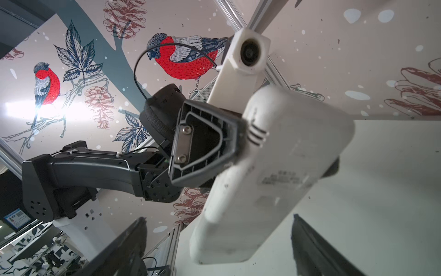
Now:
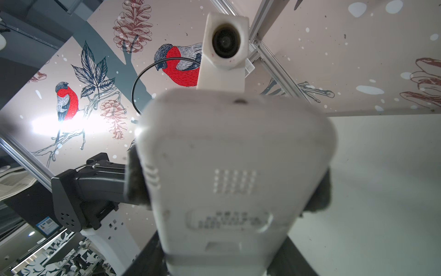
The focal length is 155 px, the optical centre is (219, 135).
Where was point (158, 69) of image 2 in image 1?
[150, 58]
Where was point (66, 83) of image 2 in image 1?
[47, 64]
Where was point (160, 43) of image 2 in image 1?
[154, 31]
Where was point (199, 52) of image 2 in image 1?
[194, 45]
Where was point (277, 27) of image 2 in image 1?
[274, 27]
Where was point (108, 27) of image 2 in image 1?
[98, 8]
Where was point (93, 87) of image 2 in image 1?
[78, 72]
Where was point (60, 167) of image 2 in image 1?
[35, 155]
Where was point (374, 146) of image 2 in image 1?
[359, 148]
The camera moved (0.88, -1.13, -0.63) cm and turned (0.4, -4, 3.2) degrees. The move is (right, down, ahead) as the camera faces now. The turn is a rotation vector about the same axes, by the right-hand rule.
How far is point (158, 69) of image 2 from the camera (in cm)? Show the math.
Match in image 1: (150, 58)
Lens distortion: small, but non-square pixels can throw off triangulation
Estimated depth ≈ 68.0 cm
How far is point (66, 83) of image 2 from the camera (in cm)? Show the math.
Match in image 1: (47, 64)
Lens distortion: small, but non-square pixels can throw off triangulation
Estimated depth ≈ 66.6 cm
